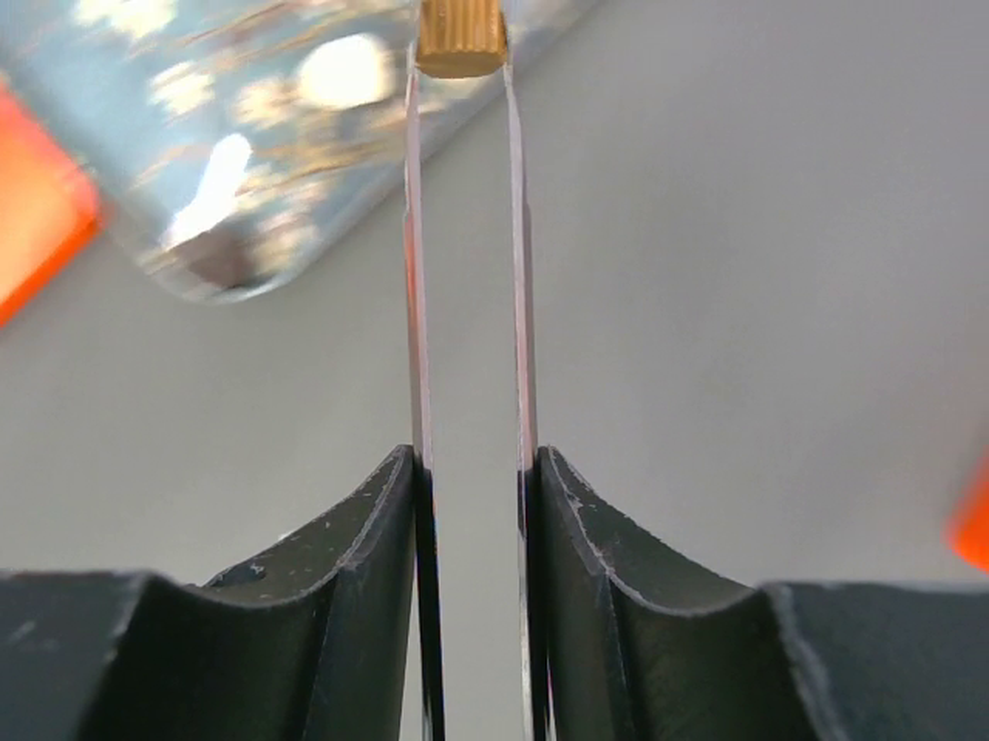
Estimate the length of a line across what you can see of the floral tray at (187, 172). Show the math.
Physical span: about 17.5 cm
Edges: (67, 150), (401, 150)
Span in pixels = 401 - 67 = 334 px
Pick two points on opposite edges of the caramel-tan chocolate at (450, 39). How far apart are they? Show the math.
Physical span: about 1.9 cm
Edges: (418, 39), (506, 39)
Span in pixels = 506 - 418 = 88 px
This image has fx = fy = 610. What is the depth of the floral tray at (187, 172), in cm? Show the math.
Distance = focal length * physical span / span in pixels = 610 * 17.5 / 334 = 32.0 cm
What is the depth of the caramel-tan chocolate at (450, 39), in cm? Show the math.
Distance = focal length * physical span / span in pixels = 610 * 1.9 / 88 = 13.2 cm
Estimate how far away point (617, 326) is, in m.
0.323
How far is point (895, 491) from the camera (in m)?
0.331
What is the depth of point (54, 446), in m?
0.331
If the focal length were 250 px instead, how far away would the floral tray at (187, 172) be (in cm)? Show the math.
Distance = focal length * physical span / span in pixels = 250 * 17.5 / 334 = 13.1 cm
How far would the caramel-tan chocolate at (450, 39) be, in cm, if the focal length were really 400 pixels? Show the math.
Distance = focal length * physical span / span in pixels = 400 * 1.9 / 88 = 8.6 cm
